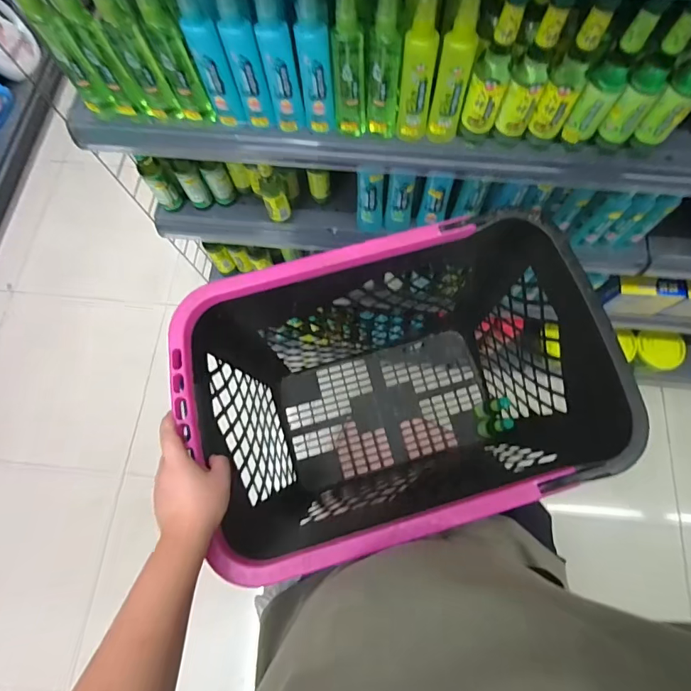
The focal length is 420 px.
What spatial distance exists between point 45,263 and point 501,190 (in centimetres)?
183.7

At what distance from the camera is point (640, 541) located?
1.380 meters

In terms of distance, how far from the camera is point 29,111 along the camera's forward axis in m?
1.723

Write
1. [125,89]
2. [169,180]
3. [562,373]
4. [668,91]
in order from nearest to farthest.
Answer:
[668,91], [125,89], [562,373], [169,180]

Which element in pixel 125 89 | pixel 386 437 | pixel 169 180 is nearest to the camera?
pixel 125 89

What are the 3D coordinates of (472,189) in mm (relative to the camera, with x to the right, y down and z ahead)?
(204, -249, 644)

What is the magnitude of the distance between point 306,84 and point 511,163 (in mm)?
289

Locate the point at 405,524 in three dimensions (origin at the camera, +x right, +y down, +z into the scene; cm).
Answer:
(7.3, 20.8, 50.9)

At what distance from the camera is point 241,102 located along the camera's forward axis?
0.492m

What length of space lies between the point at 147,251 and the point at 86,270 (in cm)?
28.5

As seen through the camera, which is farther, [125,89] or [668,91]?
[125,89]

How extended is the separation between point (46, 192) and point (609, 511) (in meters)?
2.447

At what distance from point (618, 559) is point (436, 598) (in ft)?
4.755

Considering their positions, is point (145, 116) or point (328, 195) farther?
point (328, 195)

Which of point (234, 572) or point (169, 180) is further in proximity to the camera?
point (169, 180)

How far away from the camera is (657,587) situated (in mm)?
1330

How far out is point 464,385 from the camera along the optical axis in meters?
0.971

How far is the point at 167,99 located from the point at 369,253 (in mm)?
320

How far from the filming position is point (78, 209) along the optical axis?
180.4cm

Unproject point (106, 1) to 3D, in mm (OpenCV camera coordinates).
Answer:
(-235, -344, 407)

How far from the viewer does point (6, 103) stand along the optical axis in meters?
1.652

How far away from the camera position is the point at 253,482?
26.90 inches

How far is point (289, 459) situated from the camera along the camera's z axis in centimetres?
91.5
